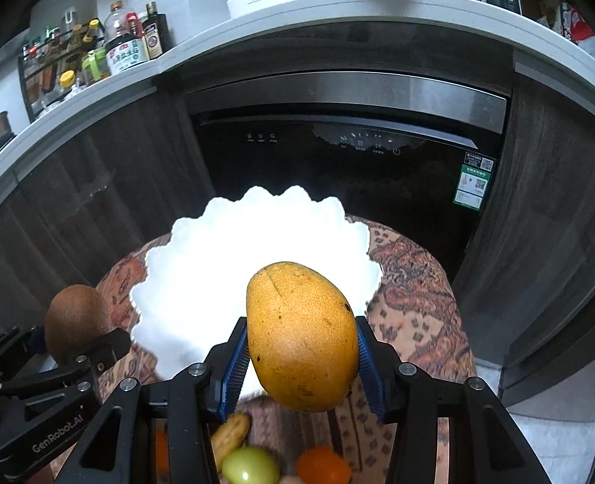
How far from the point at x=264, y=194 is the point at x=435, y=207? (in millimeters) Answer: 263 millimeters
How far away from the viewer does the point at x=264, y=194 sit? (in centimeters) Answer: 35.4 centimeters
